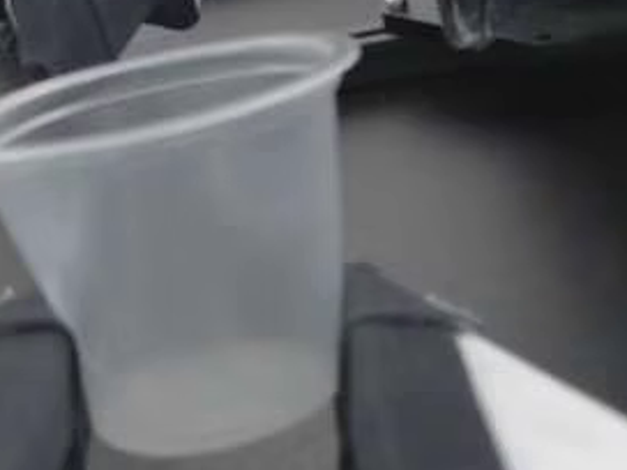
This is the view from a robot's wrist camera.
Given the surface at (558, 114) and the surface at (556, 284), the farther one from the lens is the surface at (558, 114).
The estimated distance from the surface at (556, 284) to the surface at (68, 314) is 382 millimetres.
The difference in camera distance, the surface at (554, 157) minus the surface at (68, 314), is 446 millimetres.
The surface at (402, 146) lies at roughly 584 millimetres from the camera.
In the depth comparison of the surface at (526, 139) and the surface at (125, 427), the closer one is the surface at (125, 427).
